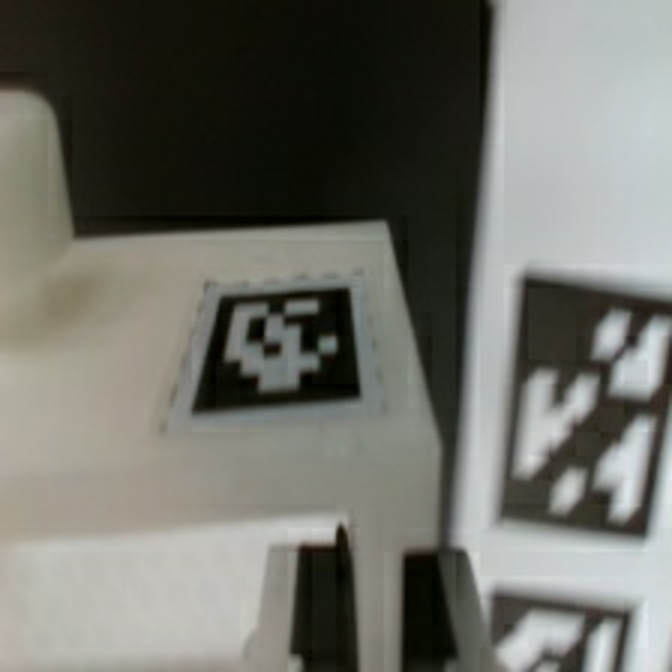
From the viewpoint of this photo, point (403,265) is 0.134m away.
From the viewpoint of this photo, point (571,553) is 0.153m away.
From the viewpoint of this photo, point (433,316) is 0.137m away.
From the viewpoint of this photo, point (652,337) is 0.136m away.
